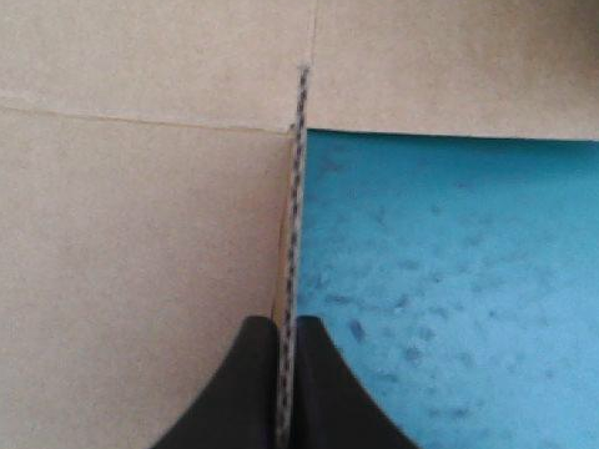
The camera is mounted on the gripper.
Q: what depth is the point at 256,195 at
A: 177 mm
Q: Depth to the point at 362,344, please.
A: 173 mm
Q: Estimate depth: the point at 384,54.
A: 187 mm
Q: The point at 431,132 is how far from the point at 362,344?
A: 65 mm
Q: what depth is the point at 41,53 at
A: 181 mm
Q: So how far away from us is the point at 431,132 in this picture?
A: 183 mm
Q: distance from camera to the point at 587,187?
A: 184 mm
Q: How far from the camera would you say the point at 82,216 is?
A: 174 mm
